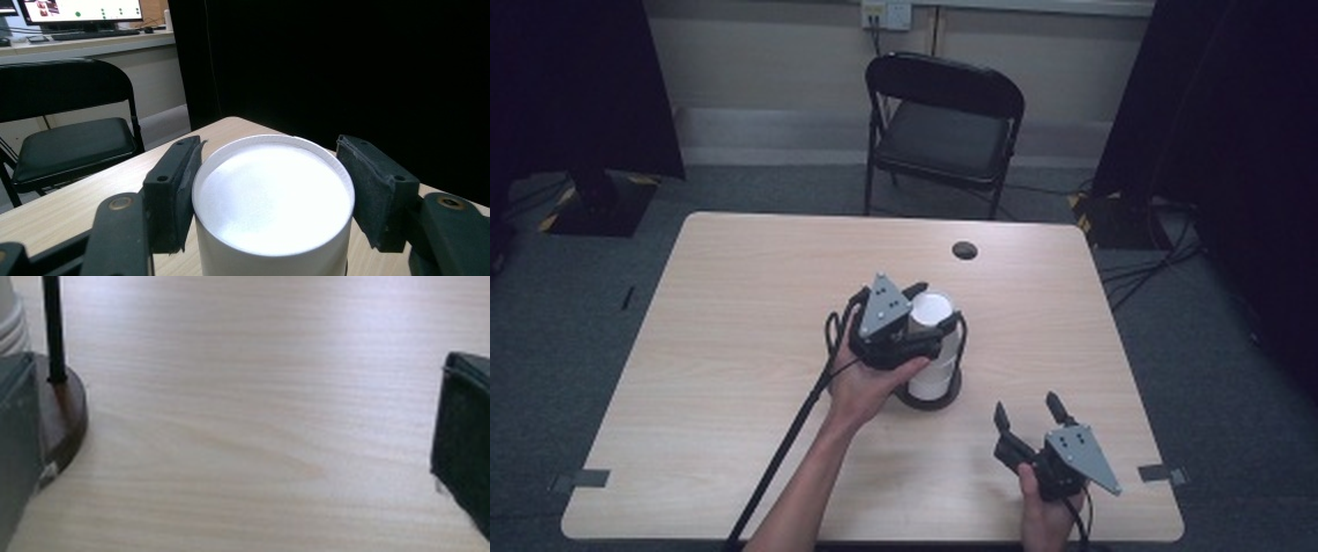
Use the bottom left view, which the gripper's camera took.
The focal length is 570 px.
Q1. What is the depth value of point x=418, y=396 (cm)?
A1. 26.0 centimeters

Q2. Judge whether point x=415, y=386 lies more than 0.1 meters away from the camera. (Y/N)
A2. Y

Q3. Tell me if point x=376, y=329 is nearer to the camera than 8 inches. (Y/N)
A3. N

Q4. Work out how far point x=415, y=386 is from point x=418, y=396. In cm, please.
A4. 0.9 centimeters

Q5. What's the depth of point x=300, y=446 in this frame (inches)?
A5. 8.9 inches

